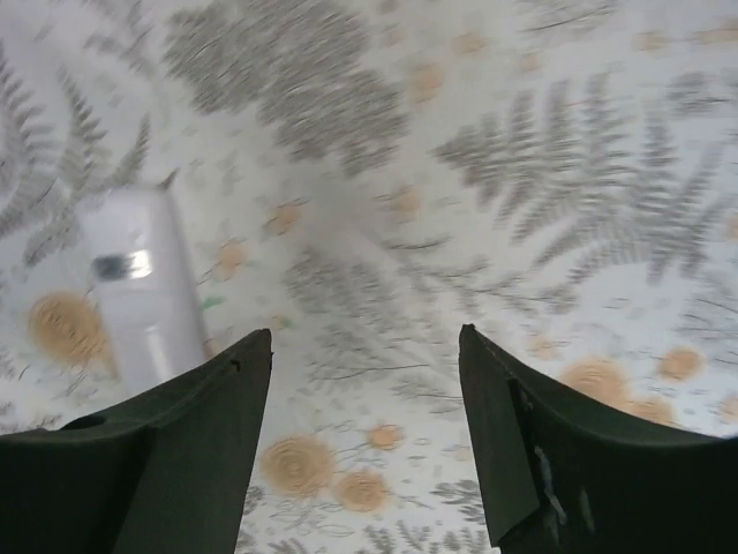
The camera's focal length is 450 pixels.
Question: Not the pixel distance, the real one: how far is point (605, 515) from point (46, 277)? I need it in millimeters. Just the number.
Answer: 266

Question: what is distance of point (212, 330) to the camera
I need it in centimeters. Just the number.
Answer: 24.2

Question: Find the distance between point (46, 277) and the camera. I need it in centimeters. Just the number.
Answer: 23.3

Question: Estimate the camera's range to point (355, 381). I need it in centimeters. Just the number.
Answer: 25.1

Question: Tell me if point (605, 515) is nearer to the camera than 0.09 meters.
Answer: Yep.

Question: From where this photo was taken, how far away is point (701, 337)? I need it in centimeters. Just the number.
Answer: 25.2

